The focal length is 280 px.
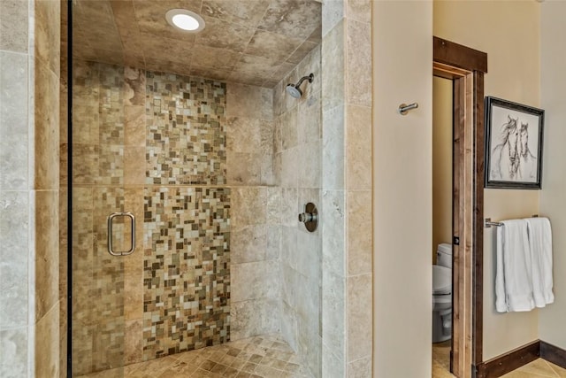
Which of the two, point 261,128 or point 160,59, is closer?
point 160,59

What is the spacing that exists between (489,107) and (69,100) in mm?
2421

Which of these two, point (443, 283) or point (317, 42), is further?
point (443, 283)

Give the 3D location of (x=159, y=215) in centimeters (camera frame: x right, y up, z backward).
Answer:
(-99, -21, -225)

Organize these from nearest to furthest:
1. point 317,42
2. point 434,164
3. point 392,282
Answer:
point 392,282
point 317,42
point 434,164

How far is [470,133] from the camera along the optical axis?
75.2 inches

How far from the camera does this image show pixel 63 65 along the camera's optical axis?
1.00m

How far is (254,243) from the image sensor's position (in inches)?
101

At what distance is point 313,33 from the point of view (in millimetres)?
1783

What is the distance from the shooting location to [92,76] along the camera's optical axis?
4.32 ft

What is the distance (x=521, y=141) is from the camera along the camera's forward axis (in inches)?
82.7

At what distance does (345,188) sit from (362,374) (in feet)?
2.62

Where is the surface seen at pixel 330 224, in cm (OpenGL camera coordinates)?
(21, -16, -126)

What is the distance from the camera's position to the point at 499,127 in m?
2.00

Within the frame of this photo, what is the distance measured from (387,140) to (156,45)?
1.66 meters

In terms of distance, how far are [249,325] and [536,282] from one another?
89.2 inches

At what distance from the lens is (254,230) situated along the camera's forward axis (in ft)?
8.45

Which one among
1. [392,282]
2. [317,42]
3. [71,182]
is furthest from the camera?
[317,42]

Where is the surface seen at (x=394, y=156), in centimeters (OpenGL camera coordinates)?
(52, 15, -129)

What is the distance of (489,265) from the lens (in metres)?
1.99

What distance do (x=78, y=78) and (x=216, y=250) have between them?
1.65m

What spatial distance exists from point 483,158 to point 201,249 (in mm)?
2244

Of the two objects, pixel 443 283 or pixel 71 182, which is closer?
pixel 71 182
